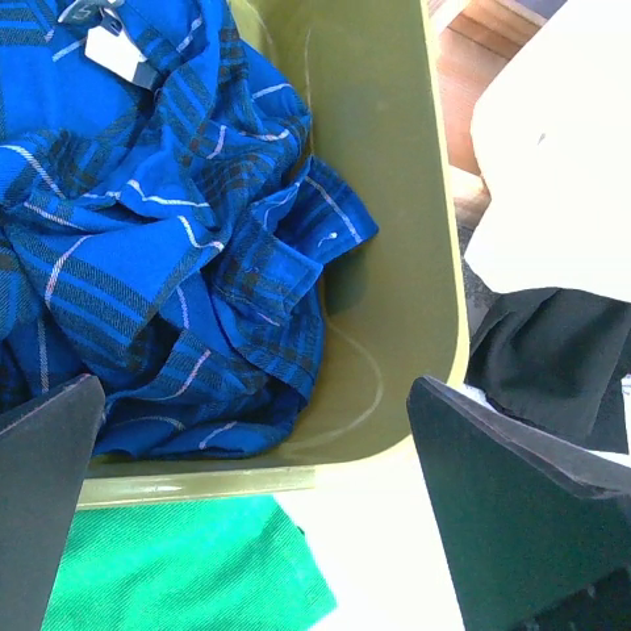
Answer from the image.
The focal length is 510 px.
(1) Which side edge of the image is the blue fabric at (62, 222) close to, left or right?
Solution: left
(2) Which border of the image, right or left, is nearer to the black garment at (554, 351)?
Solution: right
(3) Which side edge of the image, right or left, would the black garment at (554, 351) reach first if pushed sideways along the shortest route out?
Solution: right
